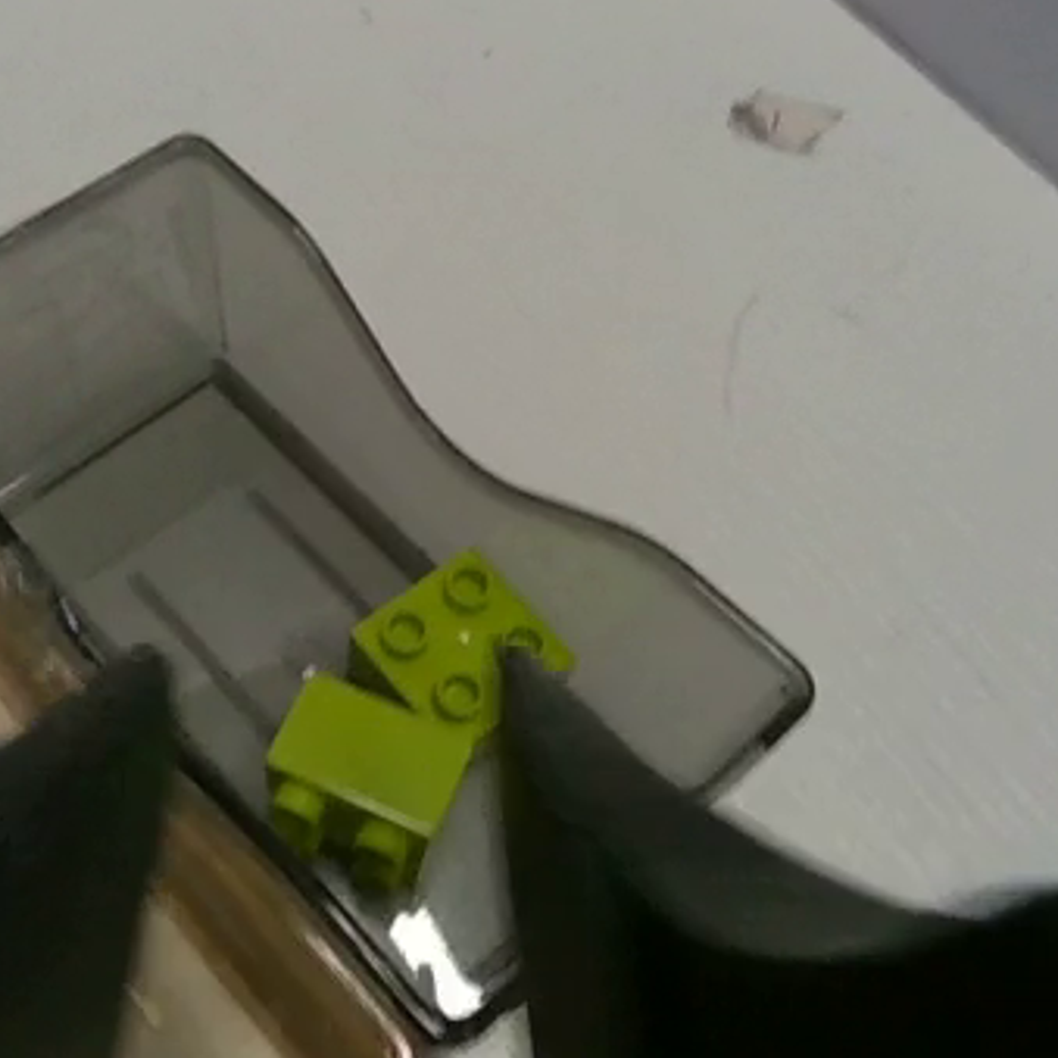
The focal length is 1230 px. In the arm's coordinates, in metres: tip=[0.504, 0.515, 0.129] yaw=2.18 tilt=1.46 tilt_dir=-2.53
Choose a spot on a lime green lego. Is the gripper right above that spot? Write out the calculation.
Lime green lego: pixel (363, 772)
Going straight down, the gripper lands at: (330, 879)
Error right in the image ≈ 0.006 m
Error up in the image ≈ 0.013 m
Image right, in the arm's axes = (cos(yaw), sin(yaw)) = (cos(2.18), sin(2.18)) = (-0.572, 0.820)
Image up, in the arm's axes = (-sin(yaw), cos(yaw)) = (-0.820, -0.572)
Move = error right * image right + error up * image up = 0.006 * (-0.572, 0.820) + 0.013 * (-0.820, -0.572) = (-0.014, -0.003) m
Goal = tip + move = (0.504, 0.515) + (-0.014, -0.003) = (0.490, 0.512) m
Distance to move = sqrt((-0.014)^2 + (-0.003)^2) = 0.014 m
Lined up (within 0.02 m)? 0.014 < 0.02, so yes
